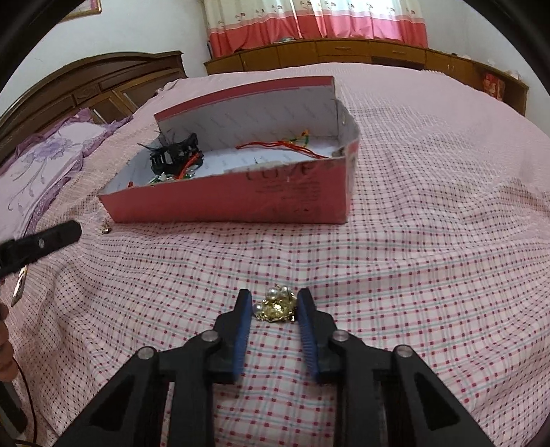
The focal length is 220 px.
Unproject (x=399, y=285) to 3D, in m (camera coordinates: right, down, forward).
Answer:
(0.069, 0.033, 0.102)

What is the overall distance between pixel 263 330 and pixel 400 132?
27.9 cm

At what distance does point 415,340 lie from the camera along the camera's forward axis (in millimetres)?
77

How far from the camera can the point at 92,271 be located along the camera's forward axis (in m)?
0.16

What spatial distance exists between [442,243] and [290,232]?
0.360ft

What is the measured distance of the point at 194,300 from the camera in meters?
0.12

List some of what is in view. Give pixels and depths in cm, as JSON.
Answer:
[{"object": "box", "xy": [237, 200], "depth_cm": 15.2}]

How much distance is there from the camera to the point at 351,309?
0.10 metres

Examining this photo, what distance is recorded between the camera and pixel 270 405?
0.07m

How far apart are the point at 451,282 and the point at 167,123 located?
14.99 inches

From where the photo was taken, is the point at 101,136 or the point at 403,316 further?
the point at 101,136

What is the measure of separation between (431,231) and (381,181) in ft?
0.22

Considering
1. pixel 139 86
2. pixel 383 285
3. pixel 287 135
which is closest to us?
pixel 383 285

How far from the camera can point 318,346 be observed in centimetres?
7.2

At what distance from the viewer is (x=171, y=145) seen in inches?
10.12

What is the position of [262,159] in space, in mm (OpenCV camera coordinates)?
(-14, -73, 241)

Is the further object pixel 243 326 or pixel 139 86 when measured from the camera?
pixel 139 86

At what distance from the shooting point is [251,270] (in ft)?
0.43
